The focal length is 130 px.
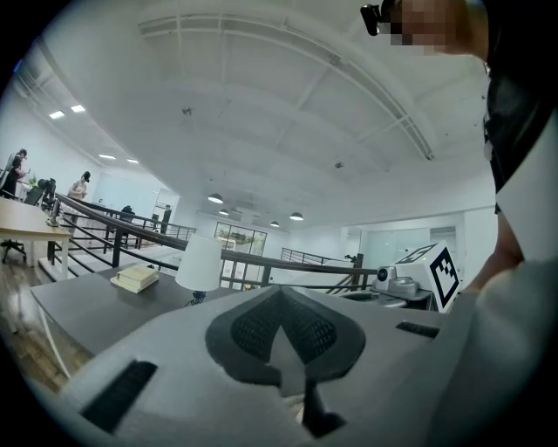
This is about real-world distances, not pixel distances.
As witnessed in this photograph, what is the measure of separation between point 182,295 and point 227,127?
3.660 m

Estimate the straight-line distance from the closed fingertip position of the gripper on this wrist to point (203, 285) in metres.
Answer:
0.387

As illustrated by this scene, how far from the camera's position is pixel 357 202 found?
397.7 cm

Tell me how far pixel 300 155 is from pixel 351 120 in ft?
5.565

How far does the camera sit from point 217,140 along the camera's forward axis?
125.83 inches

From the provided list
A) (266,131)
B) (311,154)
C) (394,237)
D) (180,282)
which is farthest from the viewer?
(394,237)

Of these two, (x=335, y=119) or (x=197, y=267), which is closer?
(x=197, y=267)

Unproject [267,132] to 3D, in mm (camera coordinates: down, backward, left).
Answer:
(-2221, -2872, 310)

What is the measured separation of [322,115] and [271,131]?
4.095 ft

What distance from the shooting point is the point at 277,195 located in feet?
18.999

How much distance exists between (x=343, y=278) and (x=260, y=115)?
14.758 feet

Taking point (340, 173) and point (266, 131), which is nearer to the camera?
point (266, 131)

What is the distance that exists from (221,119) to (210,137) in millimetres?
825

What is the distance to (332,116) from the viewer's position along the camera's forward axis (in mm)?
2099

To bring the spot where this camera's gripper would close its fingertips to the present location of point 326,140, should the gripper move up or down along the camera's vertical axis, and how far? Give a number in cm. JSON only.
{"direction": "up", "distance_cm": 201.3}

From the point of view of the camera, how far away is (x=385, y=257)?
4194 mm

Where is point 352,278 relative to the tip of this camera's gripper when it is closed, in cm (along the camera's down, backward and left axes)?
(152.3, -313.7, -202.2)

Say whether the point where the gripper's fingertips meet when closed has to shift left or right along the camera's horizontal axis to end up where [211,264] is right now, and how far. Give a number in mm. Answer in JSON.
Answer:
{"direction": "left", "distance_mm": 240}

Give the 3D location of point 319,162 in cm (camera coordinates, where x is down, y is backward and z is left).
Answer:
(-176.6, -362.2, -117.3)

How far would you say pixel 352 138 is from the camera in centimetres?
246.8

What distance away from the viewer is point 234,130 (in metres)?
2.893

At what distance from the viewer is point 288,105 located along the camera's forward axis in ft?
6.763

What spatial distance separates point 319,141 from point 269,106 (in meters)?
1.416

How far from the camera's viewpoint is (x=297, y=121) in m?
2.411

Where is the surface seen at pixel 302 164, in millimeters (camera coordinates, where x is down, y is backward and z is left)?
(-1787, -3842, -713)

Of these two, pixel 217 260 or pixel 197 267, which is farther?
pixel 217 260

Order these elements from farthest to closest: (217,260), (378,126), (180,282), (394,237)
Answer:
1. (394,237)
2. (378,126)
3. (217,260)
4. (180,282)
